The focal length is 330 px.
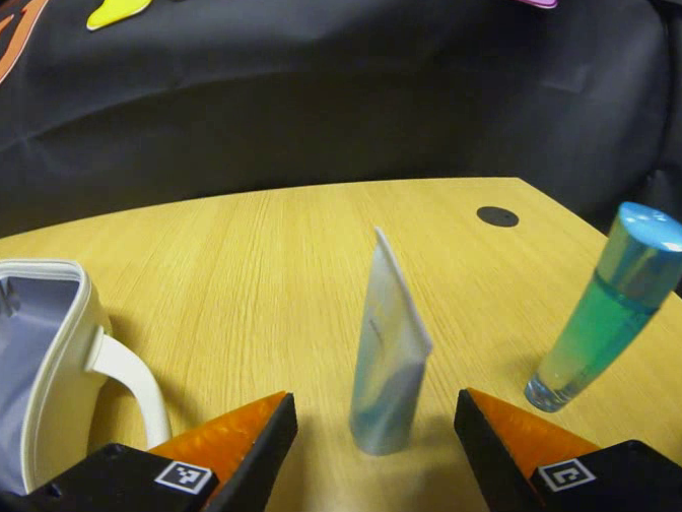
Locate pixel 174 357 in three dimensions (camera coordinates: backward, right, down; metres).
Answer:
(-0.203, -0.125, 0.082)

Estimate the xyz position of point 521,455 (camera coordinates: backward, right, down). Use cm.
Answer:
(-7.3, 5.5, 7.4)

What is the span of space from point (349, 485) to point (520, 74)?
0.57 metres

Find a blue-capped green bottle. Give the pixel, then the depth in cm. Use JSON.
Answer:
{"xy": [606, 312], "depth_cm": 9.6}

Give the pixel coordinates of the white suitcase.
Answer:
(4, 350)

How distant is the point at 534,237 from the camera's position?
0.32m

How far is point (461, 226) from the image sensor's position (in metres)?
0.34

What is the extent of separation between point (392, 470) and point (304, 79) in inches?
17.61

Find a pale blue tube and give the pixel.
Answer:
(390, 356)

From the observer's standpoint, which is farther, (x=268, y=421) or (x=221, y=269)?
(x=221, y=269)

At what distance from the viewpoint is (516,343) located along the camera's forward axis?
197mm

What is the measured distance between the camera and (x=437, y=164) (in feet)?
1.49

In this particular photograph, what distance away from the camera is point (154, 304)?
0.829ft

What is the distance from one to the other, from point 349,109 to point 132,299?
36.0 centimetres

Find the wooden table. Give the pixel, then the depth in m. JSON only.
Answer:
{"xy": [263, 249], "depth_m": 0.319}

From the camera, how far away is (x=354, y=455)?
0.465 feet

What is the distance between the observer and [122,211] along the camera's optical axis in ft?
1.38

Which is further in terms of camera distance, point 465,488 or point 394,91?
point 394,91

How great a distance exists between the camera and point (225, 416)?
0.12m

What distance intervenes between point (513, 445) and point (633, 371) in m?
0.18

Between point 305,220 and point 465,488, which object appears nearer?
point 465,488
